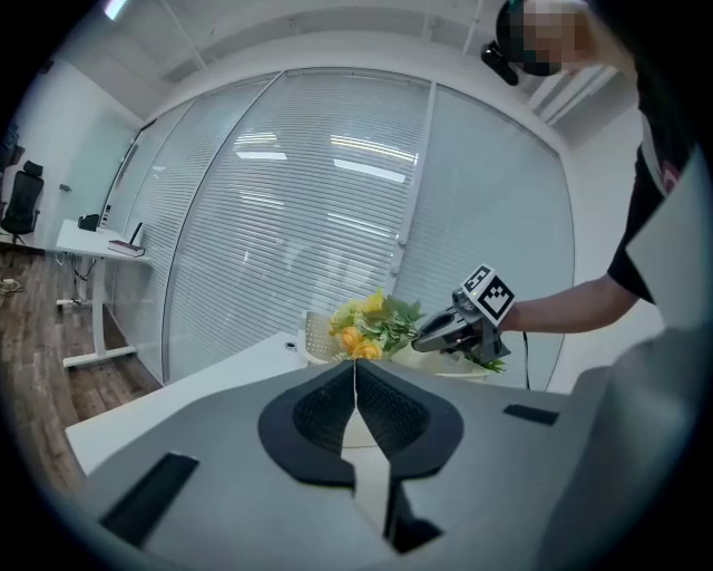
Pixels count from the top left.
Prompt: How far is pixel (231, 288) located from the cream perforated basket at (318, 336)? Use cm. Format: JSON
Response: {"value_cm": 48.8}

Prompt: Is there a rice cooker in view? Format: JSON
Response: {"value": false}

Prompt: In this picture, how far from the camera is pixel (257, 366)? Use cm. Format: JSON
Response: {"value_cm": 31.2}

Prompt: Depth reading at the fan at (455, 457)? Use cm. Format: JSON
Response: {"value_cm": null}

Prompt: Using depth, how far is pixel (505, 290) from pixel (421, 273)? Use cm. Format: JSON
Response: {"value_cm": 39.0}

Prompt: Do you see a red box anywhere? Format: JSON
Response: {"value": false}

